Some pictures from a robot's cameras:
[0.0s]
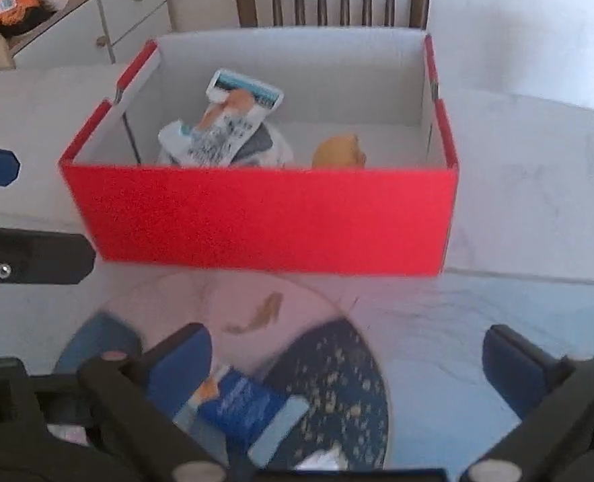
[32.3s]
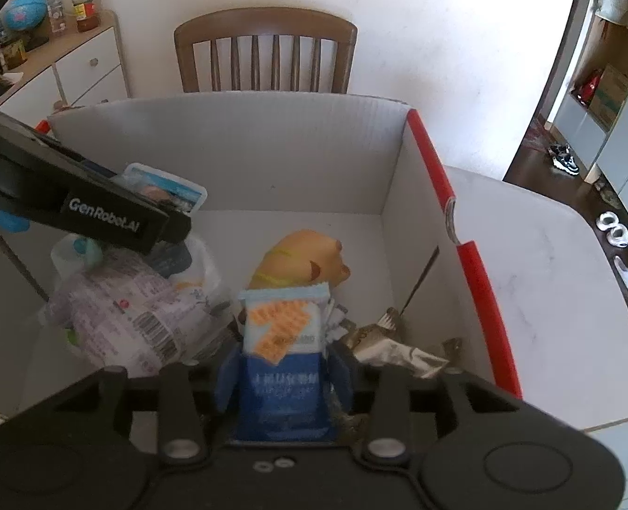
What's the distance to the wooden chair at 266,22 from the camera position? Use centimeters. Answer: Roughly 72.9 cm
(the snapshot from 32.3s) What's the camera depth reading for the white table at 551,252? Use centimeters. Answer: Roughly 30.4 cm
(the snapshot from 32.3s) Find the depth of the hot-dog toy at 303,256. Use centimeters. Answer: Roughly 20.7 cm
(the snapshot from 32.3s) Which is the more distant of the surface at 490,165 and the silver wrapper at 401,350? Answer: The surface at 490,165
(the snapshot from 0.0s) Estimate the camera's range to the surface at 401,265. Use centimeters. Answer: Roughly 36.9 cm
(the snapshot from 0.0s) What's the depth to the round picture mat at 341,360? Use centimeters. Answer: Roughly 33.5 cm
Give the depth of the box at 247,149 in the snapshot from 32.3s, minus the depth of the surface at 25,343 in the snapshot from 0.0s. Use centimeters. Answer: -11.6 cm
